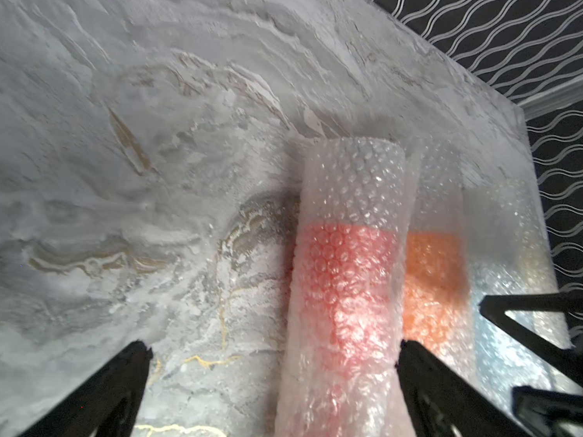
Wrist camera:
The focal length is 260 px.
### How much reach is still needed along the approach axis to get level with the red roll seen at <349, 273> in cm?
~9 centimeters

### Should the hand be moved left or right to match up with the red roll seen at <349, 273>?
right

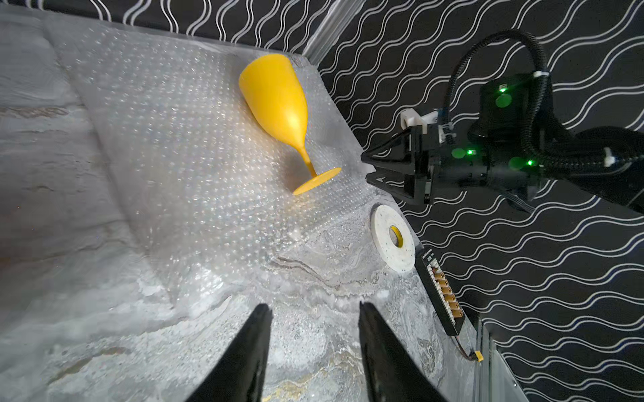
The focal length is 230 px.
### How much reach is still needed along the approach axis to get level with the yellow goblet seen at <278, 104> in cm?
~26 centimeters

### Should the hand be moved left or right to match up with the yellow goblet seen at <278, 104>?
left

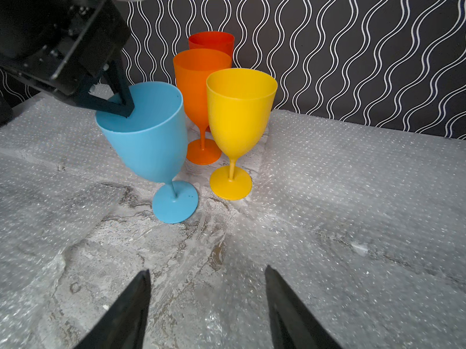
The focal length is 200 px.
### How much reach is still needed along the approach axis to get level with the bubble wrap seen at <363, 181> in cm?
~25 centimeters

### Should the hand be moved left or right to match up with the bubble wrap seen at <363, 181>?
right

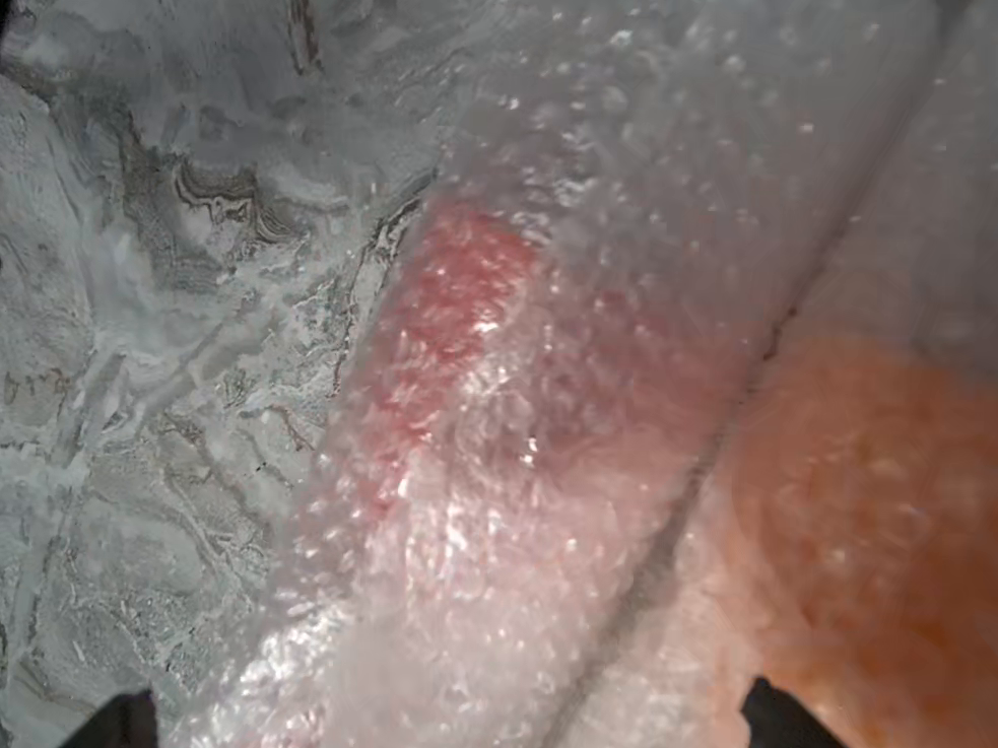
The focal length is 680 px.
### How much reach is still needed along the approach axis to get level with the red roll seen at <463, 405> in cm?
~7 centimeters

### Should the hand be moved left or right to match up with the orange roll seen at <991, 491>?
right

